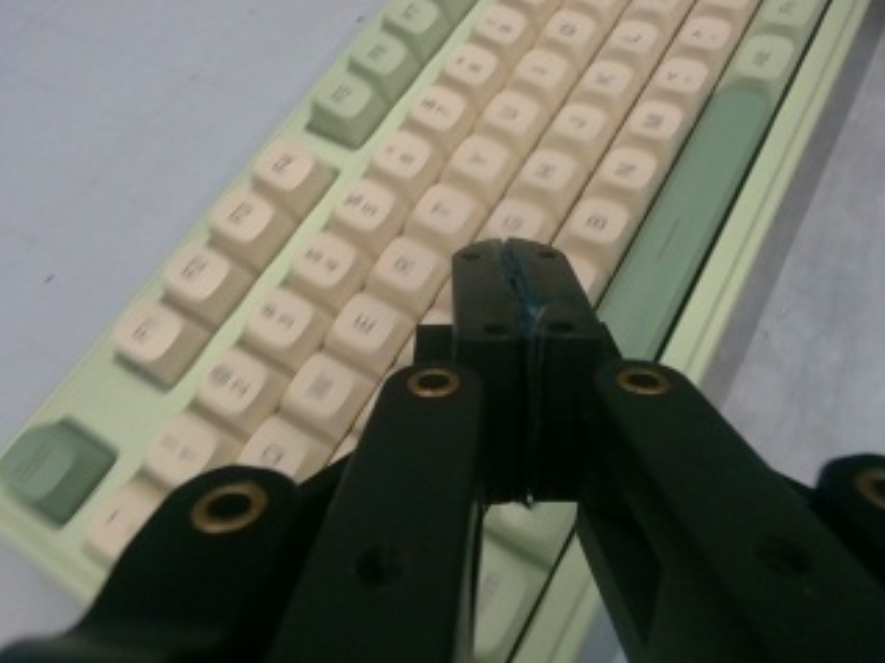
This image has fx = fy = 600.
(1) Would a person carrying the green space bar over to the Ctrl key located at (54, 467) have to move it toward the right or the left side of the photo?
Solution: left
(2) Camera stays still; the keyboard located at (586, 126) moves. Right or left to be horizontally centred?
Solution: left
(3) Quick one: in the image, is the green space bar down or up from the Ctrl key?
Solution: up
